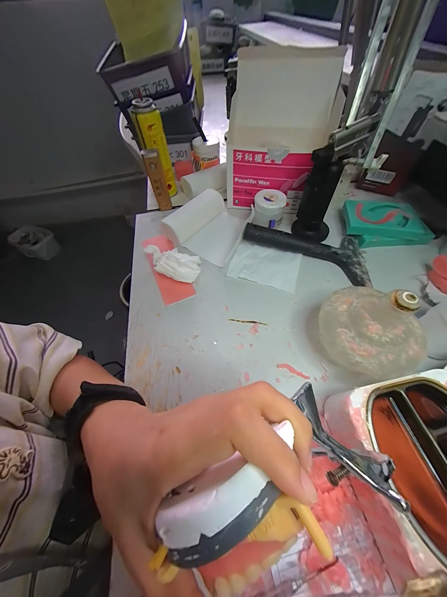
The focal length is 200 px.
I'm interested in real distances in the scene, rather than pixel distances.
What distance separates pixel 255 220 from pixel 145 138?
0.715 feet

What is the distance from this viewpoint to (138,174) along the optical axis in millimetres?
1187

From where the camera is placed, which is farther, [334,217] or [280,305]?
[334,217]

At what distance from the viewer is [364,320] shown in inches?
7.32

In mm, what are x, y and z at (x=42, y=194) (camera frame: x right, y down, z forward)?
(-996, -572, 1117)

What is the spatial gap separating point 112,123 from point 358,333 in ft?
2.960

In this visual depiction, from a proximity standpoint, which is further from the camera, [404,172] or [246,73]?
[404,172]

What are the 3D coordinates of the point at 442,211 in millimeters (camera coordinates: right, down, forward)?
(384, -152, 355)

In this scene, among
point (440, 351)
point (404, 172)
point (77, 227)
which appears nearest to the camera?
point (440, 351)

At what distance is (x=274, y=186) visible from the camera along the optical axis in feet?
1.107

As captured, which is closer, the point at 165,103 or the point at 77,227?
the point at 165,103

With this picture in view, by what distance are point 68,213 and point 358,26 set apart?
5.001 feet

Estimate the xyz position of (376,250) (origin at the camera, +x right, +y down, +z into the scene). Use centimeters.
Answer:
(24.1, -7.5, 31.9)

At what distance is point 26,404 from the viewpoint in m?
0.184

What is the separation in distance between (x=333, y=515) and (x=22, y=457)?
0.812 feet

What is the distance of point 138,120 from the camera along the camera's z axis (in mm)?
304

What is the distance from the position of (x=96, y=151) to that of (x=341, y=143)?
1163 millimetres

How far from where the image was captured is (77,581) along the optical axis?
0.192 m

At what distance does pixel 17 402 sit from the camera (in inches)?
6.85

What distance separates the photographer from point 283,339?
254mm

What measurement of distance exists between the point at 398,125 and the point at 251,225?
271mm

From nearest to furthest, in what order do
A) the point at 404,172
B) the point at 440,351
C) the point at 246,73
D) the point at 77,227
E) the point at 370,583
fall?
the point at 370,583, the point at 440,351, the point at 246,73, the point at 404,172, the point at 77,227

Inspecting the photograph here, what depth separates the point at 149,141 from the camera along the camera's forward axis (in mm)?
324
